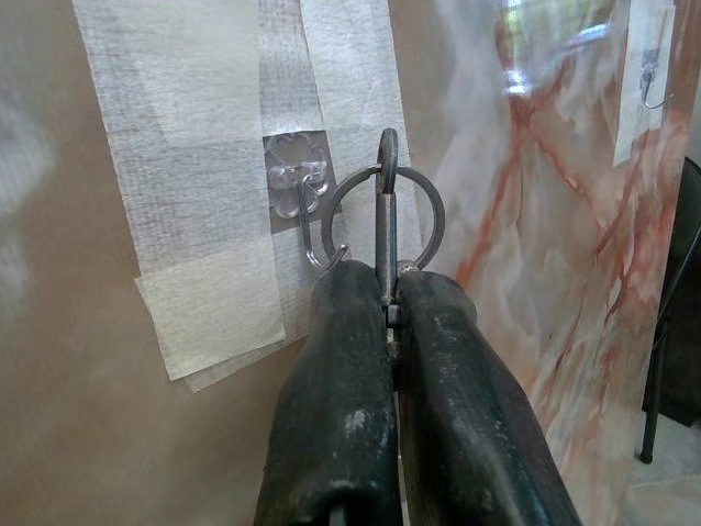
Please tell me the depth of the spot at column 248, row 454 as seen from the camera.
12.7 cm.
Say which is more distant from the camera: the spot at column 659, row 165 or the spot at column 51, row 103.
The spot at column 659, row 165.
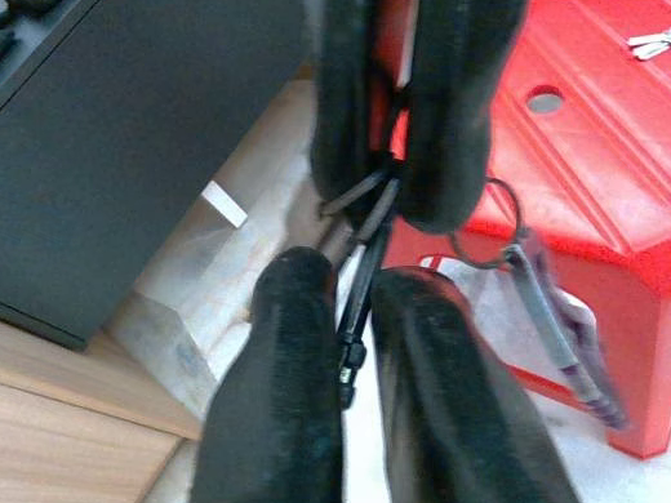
Please tell me the depth of the keys at column 377, row 212 as seen from the camera.
10.4 cm.
Say which is more distant from the camera: the spot at column 438, row 93 or the spot at column 26, row 401.
The spot at column 26, row 401.
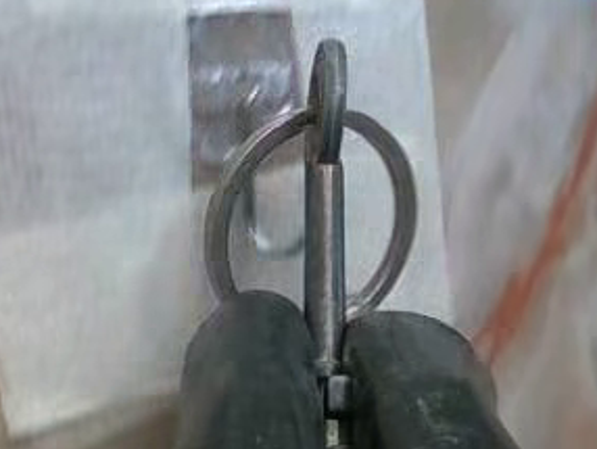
Please tell me the depth of the spot at column 412, row 49 as seen from the camera.
15.3 cm.
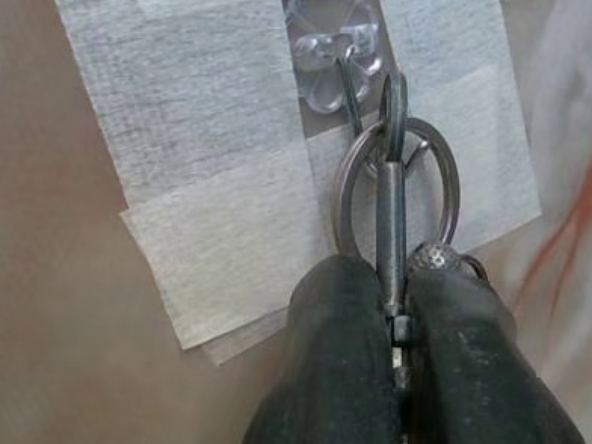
Please tell me the depth of the spot at column 441, row 114 as seen from the camera.
12.8 cm.
